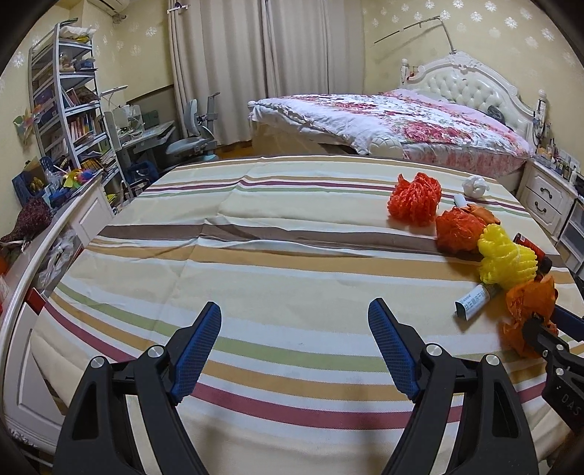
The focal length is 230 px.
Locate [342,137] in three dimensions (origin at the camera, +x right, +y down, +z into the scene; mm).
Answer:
(155, -306, 637)

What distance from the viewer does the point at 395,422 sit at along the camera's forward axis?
0.094 metres

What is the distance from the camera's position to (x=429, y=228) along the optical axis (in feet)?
0.765

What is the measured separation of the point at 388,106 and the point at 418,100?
100.3cm

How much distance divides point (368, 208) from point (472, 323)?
0.182 m

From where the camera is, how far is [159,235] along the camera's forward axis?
0.864ft

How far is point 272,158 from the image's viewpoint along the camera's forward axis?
17.27 inches

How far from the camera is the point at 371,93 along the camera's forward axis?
2.713 meters

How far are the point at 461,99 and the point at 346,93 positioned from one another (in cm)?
158.0

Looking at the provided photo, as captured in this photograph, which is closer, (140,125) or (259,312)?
(259,312)

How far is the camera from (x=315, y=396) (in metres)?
0.117

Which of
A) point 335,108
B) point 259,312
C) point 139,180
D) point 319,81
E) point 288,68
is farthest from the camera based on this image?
point 319,81

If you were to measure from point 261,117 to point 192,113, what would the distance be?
0.706m

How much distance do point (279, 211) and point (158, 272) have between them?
0.161m

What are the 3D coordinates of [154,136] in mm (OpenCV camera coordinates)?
(-1158, -862, 1525)

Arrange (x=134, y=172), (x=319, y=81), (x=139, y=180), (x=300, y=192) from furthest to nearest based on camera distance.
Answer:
1. (x=319, y=81)
2. (x=134, y=172)
3. (x=139, y=180)
4. (x=300, y=192)

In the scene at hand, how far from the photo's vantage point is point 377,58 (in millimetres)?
2361

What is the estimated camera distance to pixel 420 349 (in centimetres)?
6.6

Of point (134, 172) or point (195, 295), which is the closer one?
point (195, 295)

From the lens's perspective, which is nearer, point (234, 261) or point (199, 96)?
point (234, 261)

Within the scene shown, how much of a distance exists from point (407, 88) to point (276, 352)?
10.195 ft

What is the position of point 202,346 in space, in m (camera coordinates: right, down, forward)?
(-0.037, 0.044, 0.081)

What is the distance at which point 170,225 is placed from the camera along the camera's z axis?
0.923 feet
